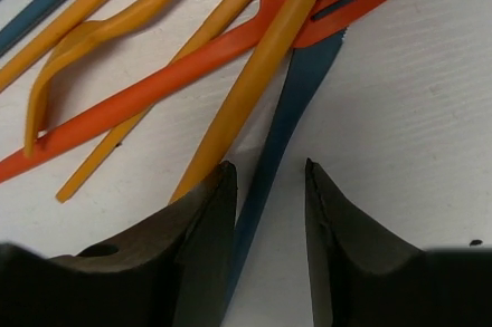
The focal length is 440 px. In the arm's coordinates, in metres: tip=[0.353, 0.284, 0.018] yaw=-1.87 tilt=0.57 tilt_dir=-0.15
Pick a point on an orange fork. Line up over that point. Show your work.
Orange fork: at (132, 19)
Going straight down, the gripper lands at: (270, 173)
Offset right in the picture ~ -0.038 m
Offset up in the picture ~ 0.052 m
Picture right, in the arm's axes = (cos(yaw), sin(yaw)) = (cos(-1.87), sin(-1.87)) = (-0.295, -0.956)
Picture up, in the arm's axes = (-sin(yaw), cos(yaw)) = (0.956, -0.295)
Move = offset right * picture right + offset up * picture up = -0.038 * (-0.295, -0.956) + 0.052 * (0.956, -0.295) = (0.061, 0.021) m
New position = tip + move = (0.353, 0.284) + (0.061, 0.021) = (0.414, 0.305) m
Distance to move = sqrt(0.061**2 + 0.021**2) = 0.065 m
Lined up before the move (within 0.02 m)? 0.065 >= 0.02, so no
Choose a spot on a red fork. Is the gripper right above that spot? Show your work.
Red fork: at (210, 51)
Going straight down, the gripper lands at: (270, 173)
Offset right in the picture ~ -0.016 m
Offset up in the picture ~ 0.042 m
Picture right, in the arm's axes = (cos(yaw), sin(yaw)) = (cos(-1.87), sin(-1.87)) = (-0.295, -0.956)
Picture up, in the arm's axes = (-sin(yaw), cos(yaw)) = (0.956, -0.295)
Move = offset right * picture right + offset up * picture up = -0.016 * (-0.295, -0.956) + 0.042 * (0.956, -0.295) = (0.045, 0.003) m
New position = tip + move = (0.353, 0.284) + (0.045, 0.003) = (0.398, 0.287) m
Distance to move = sqrt(0.045**2 + 0.003**2) = 0.045 m
Lined up (within 0.02 m)? 0.045 >= 0.02, so no
